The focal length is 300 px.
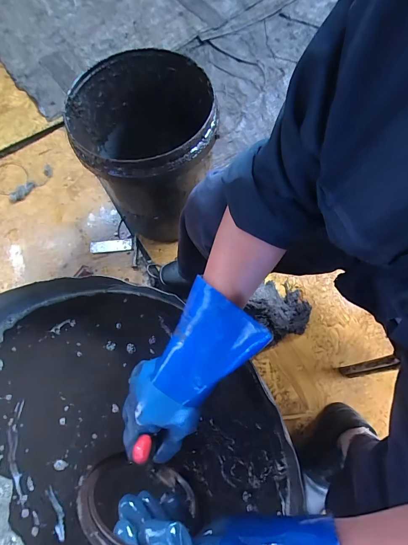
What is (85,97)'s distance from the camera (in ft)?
2.09

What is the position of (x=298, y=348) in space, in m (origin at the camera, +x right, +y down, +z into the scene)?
(0.229, 0.186, 0.743)

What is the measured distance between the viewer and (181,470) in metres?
0.42

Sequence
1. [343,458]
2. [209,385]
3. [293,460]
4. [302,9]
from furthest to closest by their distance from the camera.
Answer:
[302,9] → [343,458] → [293,460] → [209,385]

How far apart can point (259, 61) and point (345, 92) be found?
0.82m

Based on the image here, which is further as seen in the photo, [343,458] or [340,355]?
[340,355]

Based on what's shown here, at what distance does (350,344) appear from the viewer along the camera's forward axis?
73.9 centimetres

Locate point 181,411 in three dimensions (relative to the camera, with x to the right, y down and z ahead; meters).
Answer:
(-0.023, 0.143, 0.314)

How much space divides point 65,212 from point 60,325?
0.50 meters

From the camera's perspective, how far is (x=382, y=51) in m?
0.19

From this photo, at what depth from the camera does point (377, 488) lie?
0.34 metres

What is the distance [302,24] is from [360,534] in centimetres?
107.1

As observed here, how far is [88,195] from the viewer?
2.947 feet

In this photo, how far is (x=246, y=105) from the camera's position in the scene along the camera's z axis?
87.5 centimetres

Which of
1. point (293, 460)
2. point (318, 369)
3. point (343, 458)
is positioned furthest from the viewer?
point (318, 369)

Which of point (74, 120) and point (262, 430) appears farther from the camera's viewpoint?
point (74, 120)

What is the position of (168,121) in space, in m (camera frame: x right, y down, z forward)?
(-0.083, -0.357, 0.719)

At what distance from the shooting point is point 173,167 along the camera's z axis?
0.56 meters

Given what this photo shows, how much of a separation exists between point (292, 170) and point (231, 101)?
2.371ft

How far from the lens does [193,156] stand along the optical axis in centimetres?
56.9

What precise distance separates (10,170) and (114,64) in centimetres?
50.1

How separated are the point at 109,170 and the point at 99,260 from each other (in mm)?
356

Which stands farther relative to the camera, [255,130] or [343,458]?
[255,130]
